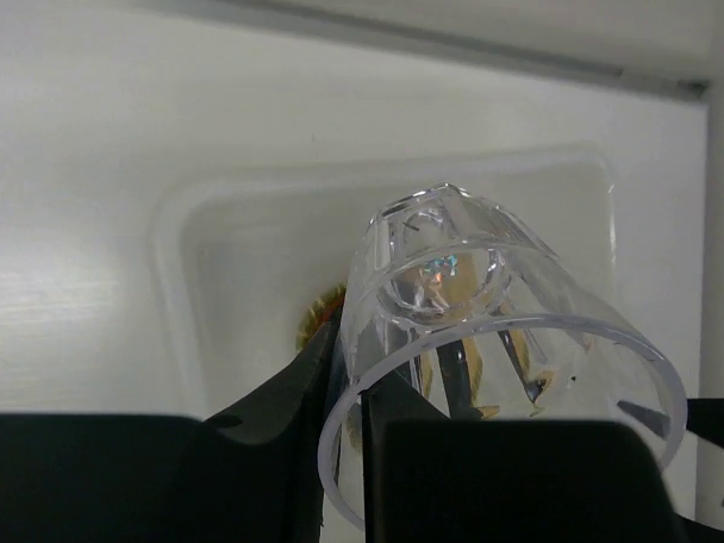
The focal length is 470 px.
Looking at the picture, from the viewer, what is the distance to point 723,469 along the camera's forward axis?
0.71 meters

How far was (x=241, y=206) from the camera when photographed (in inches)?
15.96

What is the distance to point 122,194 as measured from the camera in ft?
1.20

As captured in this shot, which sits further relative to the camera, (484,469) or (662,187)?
(662,187)

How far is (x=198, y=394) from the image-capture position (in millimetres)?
395

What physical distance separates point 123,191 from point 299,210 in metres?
0.14

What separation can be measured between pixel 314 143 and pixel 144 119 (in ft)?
0.47

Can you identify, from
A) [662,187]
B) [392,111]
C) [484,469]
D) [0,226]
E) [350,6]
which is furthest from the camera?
[662,187]

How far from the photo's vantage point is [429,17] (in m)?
0.46

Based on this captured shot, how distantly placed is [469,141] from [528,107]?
0.10 m

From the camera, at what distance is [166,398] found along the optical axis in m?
0.39

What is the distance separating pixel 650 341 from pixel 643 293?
0.07 metres

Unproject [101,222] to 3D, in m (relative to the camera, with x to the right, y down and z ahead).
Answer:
(-0.200, -0.038, 0.360)

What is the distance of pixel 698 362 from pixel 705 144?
1.112 ft

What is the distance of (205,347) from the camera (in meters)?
0.40

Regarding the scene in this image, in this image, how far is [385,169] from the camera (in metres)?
0.47

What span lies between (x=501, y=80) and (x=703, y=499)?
73.1 centimetres

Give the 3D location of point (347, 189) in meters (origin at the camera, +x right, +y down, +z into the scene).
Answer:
(-0.014, -0.078, 0.449)

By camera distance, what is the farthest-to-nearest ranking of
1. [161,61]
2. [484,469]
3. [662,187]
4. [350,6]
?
[662,187]
[350,6]
[161,61]
[484,469]

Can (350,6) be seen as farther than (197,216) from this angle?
Yes

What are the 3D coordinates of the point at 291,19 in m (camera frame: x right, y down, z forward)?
(-0.063, -0.226, 0.421)

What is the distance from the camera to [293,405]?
3.25 inches

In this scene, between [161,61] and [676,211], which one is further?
[676,211]
